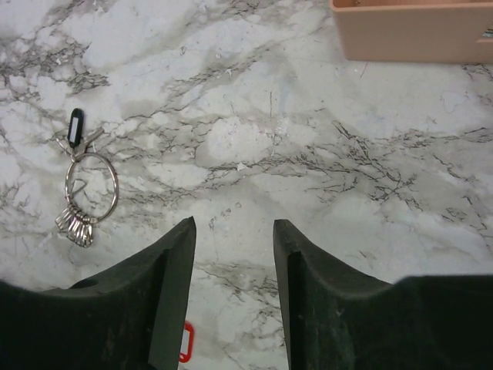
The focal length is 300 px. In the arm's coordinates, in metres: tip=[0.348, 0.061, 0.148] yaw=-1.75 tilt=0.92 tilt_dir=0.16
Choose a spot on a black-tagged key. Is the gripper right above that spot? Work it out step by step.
Black-tagged key: pixel (75, 125)
Going straight down, the gripper lands at: (296, 202)
Offset right in the image ≈ -0.269 m
Offset up in the image ≈ 0.086 m
Image right, in the arm's axes = (cos(yaw), sin(yaw)) = (cos(-1.75), sin(-1.75)) = (-0.178, -0.984)
Image up, in the arm's axes = (-sin(yaw), cos(yaw)) = (0.984, -0.178)
Move = offset right * image right + offset up * image up = -0.269 * (-0.178, -0.984) + 0.086 * (0.984, -0.178) = (0.133, 0.249) m
Goal = tip + move = (0.348, 0.061) + (0.133, 0.249) = (0.481, 0.310) m
Length of the move = sqrt(0.133^2 + 0.249^2) = 0.282 m
Lined up (within 0.02 m)? 0.282 >= 0.02, so no
